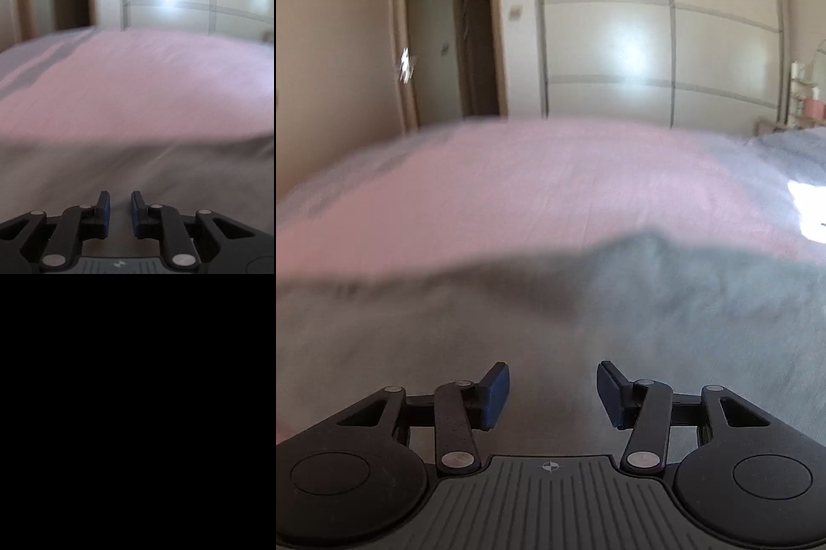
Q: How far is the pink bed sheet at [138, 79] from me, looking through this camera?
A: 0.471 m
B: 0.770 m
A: A
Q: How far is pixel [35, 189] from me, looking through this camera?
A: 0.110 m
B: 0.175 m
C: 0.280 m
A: B
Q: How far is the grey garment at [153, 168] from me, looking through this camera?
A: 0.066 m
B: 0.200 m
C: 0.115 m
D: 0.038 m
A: B
